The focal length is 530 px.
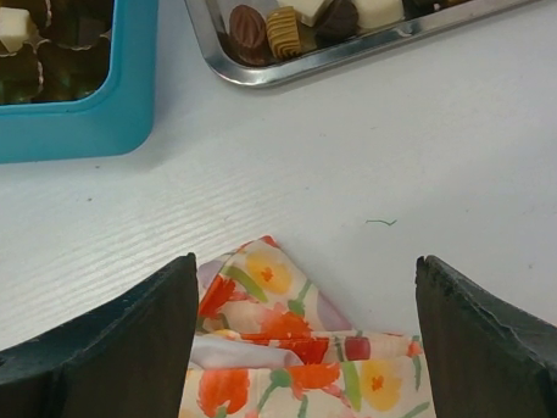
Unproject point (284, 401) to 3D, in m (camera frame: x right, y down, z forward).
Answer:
(0.003, 0.089, 0.244)

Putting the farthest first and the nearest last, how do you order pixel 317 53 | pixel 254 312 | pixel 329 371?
pixel 317 53 > pixel 254 312 > pixel 329 371

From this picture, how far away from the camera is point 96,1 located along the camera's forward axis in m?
0.319

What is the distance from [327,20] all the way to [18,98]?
0.623 ft

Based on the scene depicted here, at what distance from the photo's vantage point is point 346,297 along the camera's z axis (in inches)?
11.23

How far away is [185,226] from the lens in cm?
30.7

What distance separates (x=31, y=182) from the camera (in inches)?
12.80

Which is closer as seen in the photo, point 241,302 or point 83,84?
point 241,302

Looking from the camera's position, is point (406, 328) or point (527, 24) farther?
point (527, 24)

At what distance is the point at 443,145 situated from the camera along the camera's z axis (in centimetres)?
30.7

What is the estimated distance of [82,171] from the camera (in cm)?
32.4

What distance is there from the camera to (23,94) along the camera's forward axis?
320mm

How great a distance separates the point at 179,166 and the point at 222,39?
86 mm

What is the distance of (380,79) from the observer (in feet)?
1.064

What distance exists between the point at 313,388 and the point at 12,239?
19.6 cm

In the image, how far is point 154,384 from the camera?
0.109m

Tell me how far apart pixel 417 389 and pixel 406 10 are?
233 mm

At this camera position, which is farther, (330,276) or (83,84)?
(83,84)

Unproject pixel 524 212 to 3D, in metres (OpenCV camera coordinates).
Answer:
(0.140, 0.002, 0.290)

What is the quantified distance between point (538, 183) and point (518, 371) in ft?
0.824

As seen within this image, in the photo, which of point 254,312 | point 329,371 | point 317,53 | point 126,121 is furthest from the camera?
point 317,53

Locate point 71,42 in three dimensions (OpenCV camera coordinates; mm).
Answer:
(-121, -98, 315)

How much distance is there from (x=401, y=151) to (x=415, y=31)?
7.8cm
